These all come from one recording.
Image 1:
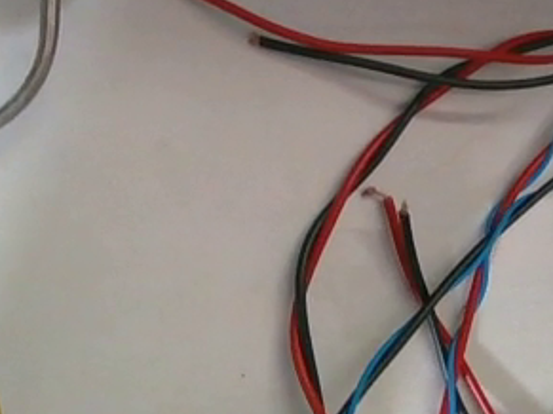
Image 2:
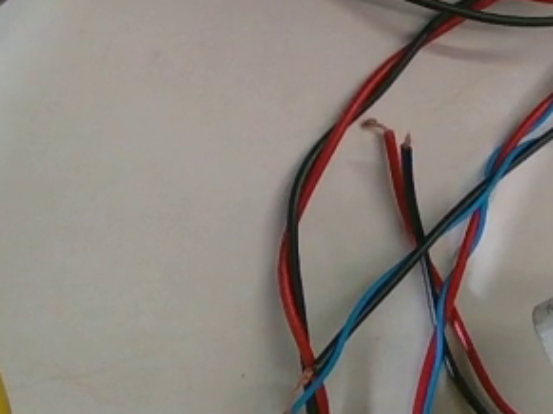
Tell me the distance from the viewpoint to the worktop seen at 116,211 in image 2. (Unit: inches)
Around 7.8 in.

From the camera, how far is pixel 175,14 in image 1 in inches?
Around 8.3 in.

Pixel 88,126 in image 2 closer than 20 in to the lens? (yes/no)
Yes.

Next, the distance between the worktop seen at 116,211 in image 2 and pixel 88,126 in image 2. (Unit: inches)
Around 0.9 in.

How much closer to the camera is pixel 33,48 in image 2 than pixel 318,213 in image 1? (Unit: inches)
1.8 in.

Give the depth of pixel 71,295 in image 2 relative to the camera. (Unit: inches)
Around 7.8 in.

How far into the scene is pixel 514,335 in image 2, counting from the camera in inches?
Around 10.0 in.

